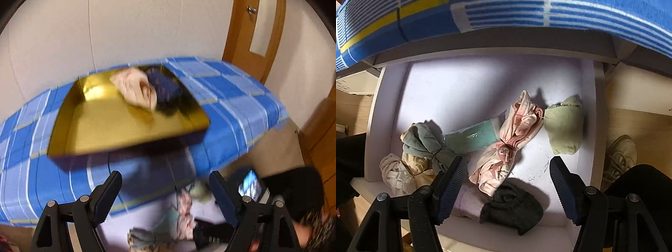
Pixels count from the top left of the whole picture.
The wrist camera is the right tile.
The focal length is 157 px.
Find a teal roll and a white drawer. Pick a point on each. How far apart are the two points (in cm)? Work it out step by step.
Teal roll: pixel (472, 137), depth ≈ 24.4 cm
White drawer: pixel (462, 91), depth ≈ 28.5 cm
Gap in the image plane ≈ 8.6 cm
Depth gap = 28.5 - 24.4 = 4.1 cm
Total distance = sqrt(gap in the image plane^2 + depth gap^2) = sqrt(8.6^2 + 4.1^2) = 9.5 cm
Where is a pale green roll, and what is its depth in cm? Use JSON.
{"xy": [565, 130], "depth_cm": 20.7}
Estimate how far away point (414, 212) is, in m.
0.05
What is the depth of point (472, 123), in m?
0.27
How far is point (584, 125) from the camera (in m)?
0.21
